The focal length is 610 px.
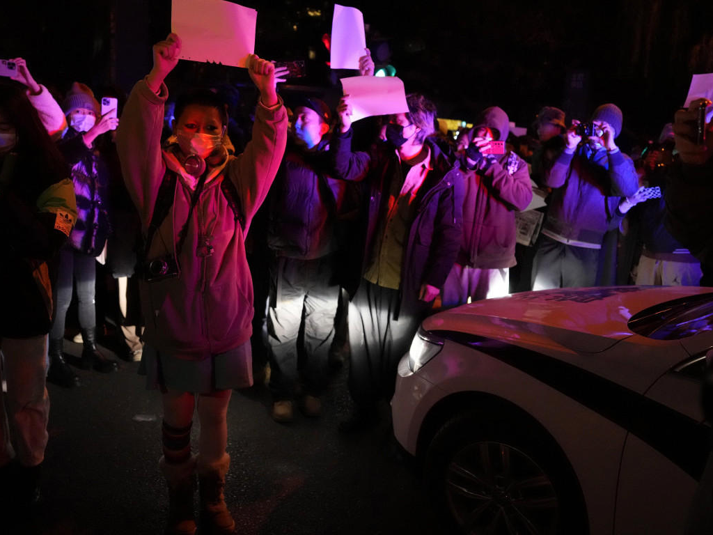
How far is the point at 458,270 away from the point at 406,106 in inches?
61.4

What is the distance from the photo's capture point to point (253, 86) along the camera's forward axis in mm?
10674

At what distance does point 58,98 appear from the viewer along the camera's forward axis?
5702 millimetres

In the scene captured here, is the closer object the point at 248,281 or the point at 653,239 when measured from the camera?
the point at 248,281

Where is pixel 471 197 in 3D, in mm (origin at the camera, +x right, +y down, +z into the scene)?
(853, -522, 4594)

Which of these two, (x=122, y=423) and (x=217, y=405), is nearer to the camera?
(x=217, y=405)

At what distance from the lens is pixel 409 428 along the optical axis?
3.33m

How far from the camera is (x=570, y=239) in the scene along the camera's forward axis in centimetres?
544

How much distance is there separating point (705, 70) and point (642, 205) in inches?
492

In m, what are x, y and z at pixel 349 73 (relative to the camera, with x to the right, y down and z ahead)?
(-0.09, -2.50, 7.91)

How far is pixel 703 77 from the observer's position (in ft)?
13.1

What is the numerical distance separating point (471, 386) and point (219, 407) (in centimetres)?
122

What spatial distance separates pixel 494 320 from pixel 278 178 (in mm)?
1978

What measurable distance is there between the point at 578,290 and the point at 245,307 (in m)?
1.95

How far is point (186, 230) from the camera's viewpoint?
273 cm

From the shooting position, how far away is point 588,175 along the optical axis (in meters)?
5.51

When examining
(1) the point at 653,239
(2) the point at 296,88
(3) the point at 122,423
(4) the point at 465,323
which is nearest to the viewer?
(4) the point at 465,323

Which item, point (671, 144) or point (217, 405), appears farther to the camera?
point (671, 144)

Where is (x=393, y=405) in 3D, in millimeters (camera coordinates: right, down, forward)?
(211, 797, 3562)

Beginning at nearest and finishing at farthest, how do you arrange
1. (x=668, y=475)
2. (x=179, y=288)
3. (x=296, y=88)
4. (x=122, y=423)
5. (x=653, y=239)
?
(x=668, y=475), (x=179, y=288), (x=122, y=423), (x=653, y=239), (x=296, y=88)

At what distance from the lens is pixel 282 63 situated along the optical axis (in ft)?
9.54

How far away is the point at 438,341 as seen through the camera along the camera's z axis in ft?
10.8

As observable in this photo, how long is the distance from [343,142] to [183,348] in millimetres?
1937
